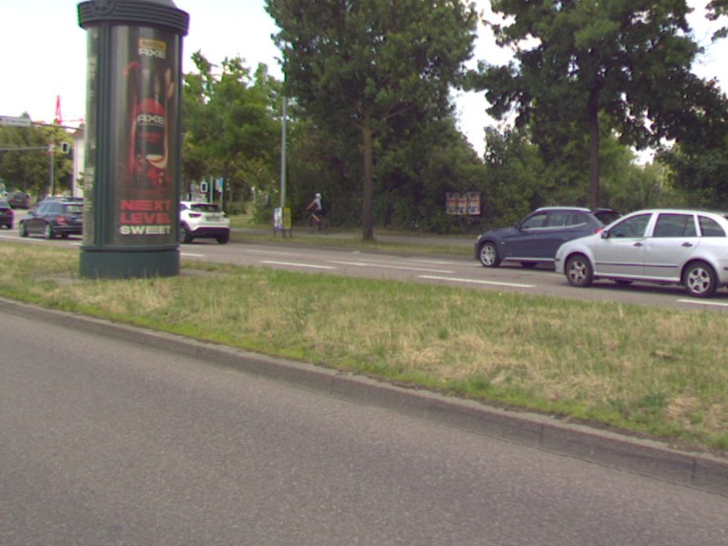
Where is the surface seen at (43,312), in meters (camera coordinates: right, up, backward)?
(-3.68, -0.41, -10.89)

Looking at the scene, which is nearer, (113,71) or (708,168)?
(113,71)

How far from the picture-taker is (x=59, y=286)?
1379cm

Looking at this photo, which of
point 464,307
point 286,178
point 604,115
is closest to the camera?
point 464,307

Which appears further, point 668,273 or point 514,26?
point 514,26

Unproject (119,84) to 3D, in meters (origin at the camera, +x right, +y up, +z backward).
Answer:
(-3.82, 2.93, -14.14)

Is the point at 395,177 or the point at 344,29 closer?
the point at 344,29

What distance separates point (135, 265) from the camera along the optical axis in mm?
14345

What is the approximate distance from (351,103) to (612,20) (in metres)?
12.2

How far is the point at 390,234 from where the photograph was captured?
3755 cm

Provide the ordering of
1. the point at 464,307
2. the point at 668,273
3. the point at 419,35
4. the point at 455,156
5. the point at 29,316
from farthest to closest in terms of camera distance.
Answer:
1. the point at 455,156
2. the point at 419,35
3. the point at 668,273
4. the point at 29,316
5. the point at 464,307

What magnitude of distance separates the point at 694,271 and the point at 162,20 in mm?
9477

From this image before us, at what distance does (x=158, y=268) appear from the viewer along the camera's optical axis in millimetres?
14536

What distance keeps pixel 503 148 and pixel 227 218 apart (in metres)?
10.7

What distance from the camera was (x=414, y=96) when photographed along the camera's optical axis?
27787 mm

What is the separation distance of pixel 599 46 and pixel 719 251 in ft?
26.3

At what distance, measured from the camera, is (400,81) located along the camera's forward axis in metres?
29.2

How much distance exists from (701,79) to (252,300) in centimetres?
1459

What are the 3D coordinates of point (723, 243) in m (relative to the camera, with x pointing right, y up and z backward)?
(5.65, 0.41, -12.72)

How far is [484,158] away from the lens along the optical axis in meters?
33.3

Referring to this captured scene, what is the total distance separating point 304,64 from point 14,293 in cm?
1850

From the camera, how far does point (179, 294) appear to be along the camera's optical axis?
11.7m

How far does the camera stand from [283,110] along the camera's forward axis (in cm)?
3470
